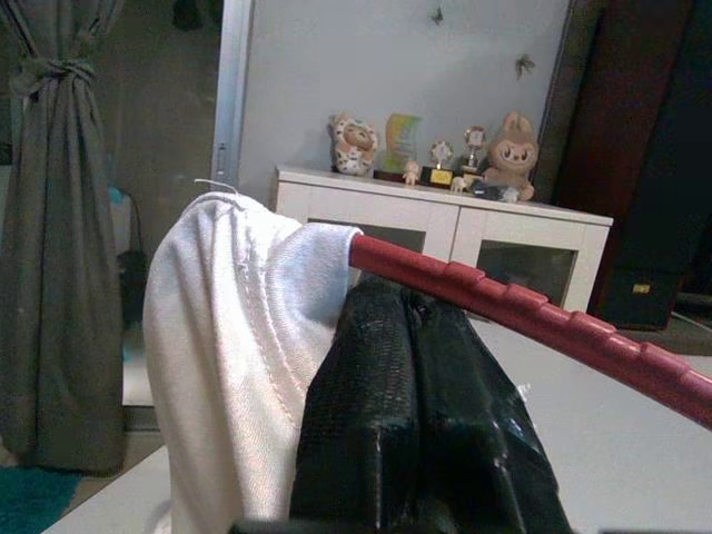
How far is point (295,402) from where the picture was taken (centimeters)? around 8.5 centimeters
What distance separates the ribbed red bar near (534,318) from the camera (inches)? around 2.9 inches
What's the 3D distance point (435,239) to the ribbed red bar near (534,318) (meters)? around 0.859 meters
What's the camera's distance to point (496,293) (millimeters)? around 76 millimeters
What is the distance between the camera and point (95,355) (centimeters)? around 100.9 centimeters
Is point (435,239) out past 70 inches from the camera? no
